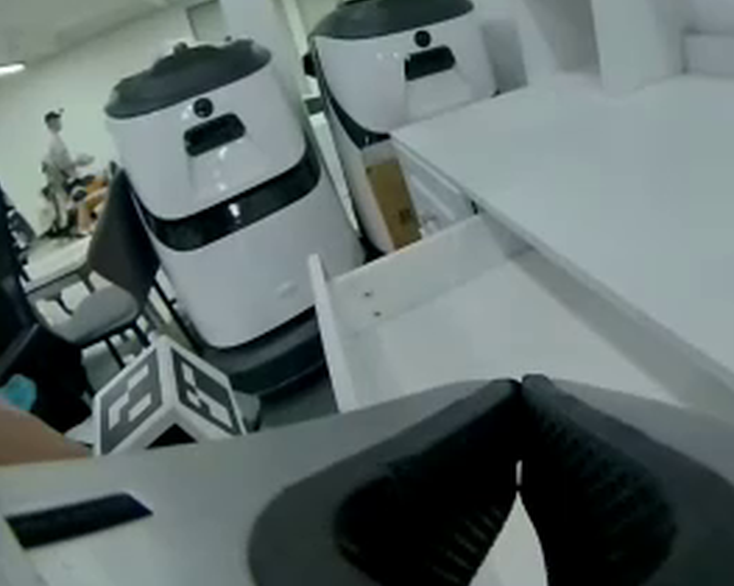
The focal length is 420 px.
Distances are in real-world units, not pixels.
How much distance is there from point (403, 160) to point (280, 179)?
1.815 feet

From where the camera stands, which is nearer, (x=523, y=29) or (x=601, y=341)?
(x=601, y=341)

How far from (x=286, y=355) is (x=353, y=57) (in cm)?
99.2

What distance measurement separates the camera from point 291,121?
51.06 inches

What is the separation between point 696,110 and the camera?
0.472 metres

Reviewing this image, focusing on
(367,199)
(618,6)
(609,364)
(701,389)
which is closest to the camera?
(701,389)

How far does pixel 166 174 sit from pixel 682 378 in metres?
1.270

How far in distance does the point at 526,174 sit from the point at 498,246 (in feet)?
0.382

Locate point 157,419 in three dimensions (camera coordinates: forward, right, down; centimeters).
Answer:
(21.9, -10.3, 6.4)

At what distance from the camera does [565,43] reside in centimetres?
81.5

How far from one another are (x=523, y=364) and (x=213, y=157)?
1.069 metres

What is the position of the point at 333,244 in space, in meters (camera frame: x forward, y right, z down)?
(1.490, -0.116, -0.162)

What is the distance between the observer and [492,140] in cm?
64.3

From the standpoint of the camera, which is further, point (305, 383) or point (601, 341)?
point (305, 383)

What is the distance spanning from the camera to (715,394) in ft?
0.990

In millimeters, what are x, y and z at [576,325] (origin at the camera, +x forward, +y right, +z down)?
(444, 228, 45)

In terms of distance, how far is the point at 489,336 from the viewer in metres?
0.489

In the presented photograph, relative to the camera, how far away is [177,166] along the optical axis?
117.6 centimetres

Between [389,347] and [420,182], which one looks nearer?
[389,347]

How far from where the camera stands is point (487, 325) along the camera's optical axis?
505 mm

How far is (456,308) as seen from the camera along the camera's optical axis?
551 mm

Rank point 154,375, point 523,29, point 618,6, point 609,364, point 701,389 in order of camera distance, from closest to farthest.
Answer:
point 154,375, point 701,389, point 609,364, point 618,6, point 523,29

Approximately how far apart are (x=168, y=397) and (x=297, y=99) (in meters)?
1.438
